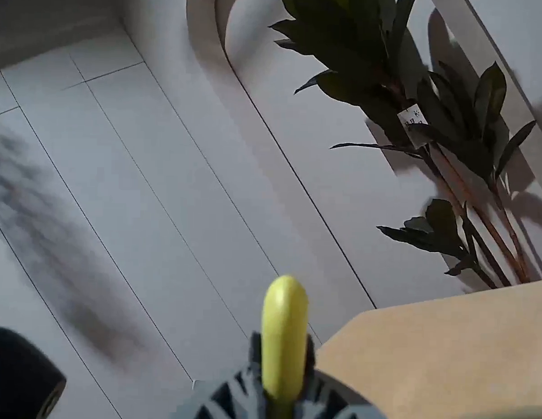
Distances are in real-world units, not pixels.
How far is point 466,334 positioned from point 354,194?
5.771ft

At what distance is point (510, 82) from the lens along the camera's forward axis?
1.400 metres

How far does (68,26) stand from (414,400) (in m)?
2.876

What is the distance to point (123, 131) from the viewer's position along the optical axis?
2.541 m

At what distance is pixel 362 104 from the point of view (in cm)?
138.2

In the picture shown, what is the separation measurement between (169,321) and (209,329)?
0.229m

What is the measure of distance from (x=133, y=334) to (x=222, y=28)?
170.9 centimetres

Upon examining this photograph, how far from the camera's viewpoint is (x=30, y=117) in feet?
7.641

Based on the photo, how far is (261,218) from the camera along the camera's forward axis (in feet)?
8.527

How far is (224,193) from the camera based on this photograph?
8.879ft

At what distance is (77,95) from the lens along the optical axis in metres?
2.482

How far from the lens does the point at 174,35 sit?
7.972ft

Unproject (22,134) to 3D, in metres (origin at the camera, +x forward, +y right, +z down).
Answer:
(2.283, -1.324, -0.409)

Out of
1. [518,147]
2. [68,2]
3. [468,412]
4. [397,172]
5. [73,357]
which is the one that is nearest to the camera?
[468,412]

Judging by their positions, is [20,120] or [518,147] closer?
[518,147]

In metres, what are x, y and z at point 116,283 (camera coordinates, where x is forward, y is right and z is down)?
(2.277, -0.815, 0.382)

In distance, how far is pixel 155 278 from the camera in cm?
236.6

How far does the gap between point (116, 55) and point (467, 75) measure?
2105 mm

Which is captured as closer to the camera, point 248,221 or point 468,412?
point 468,412

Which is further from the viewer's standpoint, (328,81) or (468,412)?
(328,81)

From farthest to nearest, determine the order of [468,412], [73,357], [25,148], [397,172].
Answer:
1. [25,148]
2. [73,357]
3. [397,172]
4. [468,412]

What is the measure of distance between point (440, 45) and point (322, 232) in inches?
50.72

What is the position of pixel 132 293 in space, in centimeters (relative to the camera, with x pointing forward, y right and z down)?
(229.1, -73.7, 43.9)
